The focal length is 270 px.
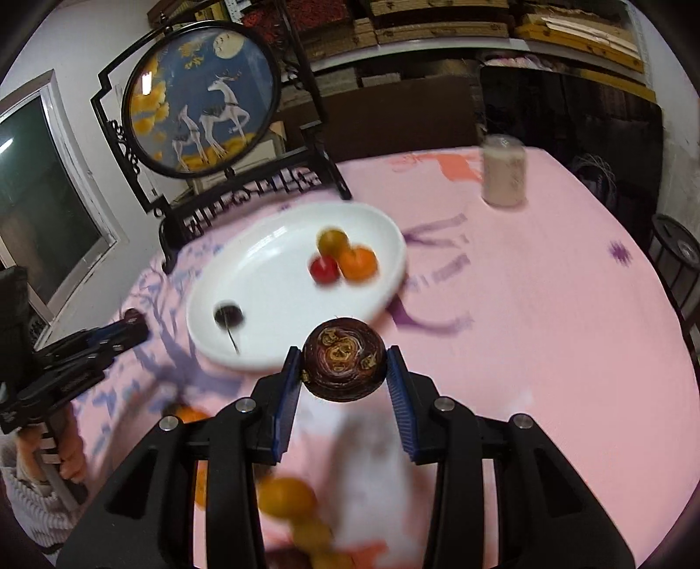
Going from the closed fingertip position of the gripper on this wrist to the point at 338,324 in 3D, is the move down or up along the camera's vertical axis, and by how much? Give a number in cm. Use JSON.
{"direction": "up", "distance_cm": 1.8}

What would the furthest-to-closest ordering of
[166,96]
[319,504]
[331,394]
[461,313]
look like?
[166,96], [461,313], [319,504], [331,394]

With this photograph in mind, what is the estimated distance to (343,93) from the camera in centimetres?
90.9

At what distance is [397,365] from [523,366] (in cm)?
13.4

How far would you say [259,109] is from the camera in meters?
0.374

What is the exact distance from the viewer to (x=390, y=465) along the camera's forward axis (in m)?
0.149

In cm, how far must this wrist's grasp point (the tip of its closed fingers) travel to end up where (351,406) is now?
8.1

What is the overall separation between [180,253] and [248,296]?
0.306 meters

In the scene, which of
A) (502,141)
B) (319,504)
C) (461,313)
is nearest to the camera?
(319,504)

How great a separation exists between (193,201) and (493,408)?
0.558 metres

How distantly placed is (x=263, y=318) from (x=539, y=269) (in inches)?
11.55

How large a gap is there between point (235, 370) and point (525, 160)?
16.44 inches

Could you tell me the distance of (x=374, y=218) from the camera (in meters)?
0.313

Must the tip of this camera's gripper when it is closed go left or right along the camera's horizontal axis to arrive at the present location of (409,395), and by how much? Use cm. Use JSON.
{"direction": "right", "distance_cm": 2.0}

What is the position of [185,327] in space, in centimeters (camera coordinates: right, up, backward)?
(-21.3, -5.5, -30.8)

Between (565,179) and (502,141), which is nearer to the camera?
(502,141)

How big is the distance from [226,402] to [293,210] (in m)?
0.273

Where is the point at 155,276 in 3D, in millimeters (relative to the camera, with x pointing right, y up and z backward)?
(-394, 18, -457)

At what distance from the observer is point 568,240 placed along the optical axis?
23.0 cm

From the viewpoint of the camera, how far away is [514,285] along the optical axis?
22.0cm

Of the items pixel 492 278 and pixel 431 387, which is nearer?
pixel 431 387

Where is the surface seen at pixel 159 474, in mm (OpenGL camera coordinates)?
(-46, -47, -42)

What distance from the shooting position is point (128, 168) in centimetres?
35.9

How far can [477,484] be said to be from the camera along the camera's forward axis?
0.044m

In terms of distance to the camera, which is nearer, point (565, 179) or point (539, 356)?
point (539, 356)

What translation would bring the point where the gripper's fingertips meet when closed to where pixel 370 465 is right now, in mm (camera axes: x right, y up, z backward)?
(15, -85, -24)

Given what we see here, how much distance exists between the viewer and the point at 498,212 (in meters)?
0.305
